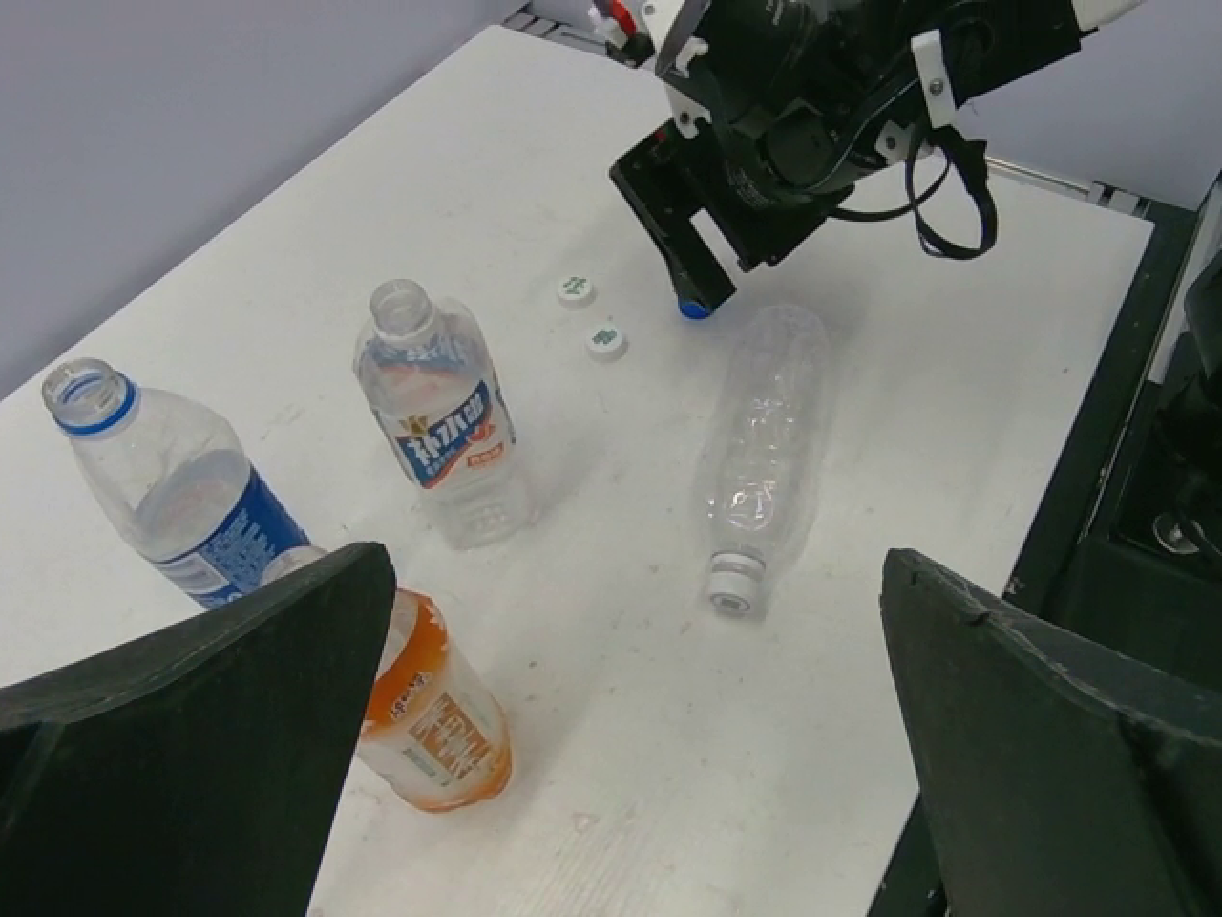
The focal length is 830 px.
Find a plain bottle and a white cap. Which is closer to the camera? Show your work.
Plain bottle: pixel (764, 440), depth ≈ 57.0 cm
White cap: pixel (734, 579), depth ≈ 48.6 cm
Compare the depths: 48.6 < 57.0
Answer: white cap
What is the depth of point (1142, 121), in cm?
69.9
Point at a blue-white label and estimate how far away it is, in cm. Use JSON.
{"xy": [440, 411], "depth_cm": 41.5}
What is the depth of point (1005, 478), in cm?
54.7
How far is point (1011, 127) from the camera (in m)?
0.76
